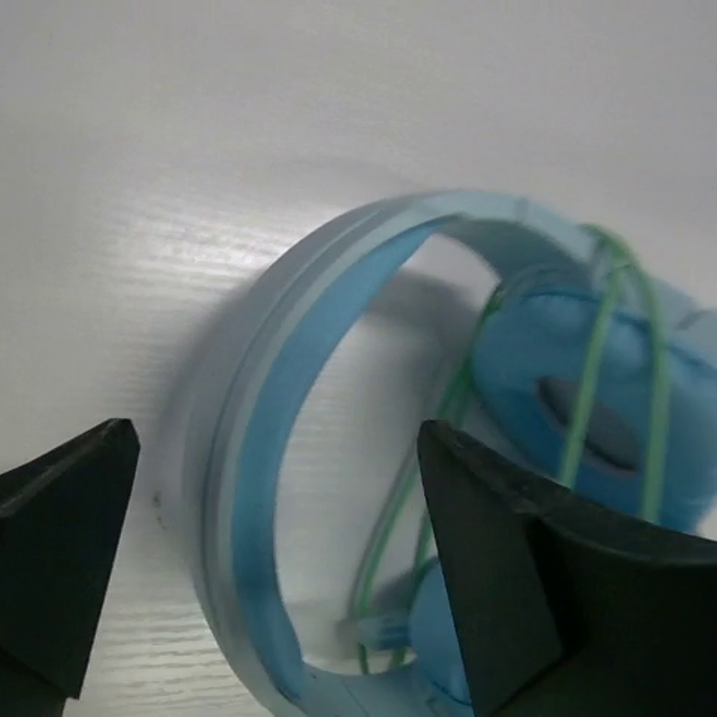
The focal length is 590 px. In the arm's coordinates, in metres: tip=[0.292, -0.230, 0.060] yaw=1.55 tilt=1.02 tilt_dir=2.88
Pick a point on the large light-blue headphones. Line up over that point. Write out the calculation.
Large light-blue headphones: pixel (666, 365)
Going straight down, the gripper lands at: (274, 430)
Error right in the picture: about 0.113 m
Error up in the picture: about 0.017 m
Picture right, in the arm's axes = (cos(yaw), sin(yaw)) = (cos(1.55), sin(1.55)) = (0.021, 1.000)
Picture up, in the arm's axes = (-sin(yaw), cos(yaw)) = (-1.000, 0.021)
Move = error right * picture right + error up * picture up = 0.113 * (0.021, 1.000) + 0.017 * (-1.000, 0.021) = (-0.015, 0.113) m
New position = tip + move = (0.292, -0.230) + (-0.015, 0.113) = (0.277, -0.117) m
Distance to move = sqrt((-0.015)^2 + 0.113^2) = 0.114 m
Already lined up (within 0.02 m)? 0.114 >= 0.02, so no
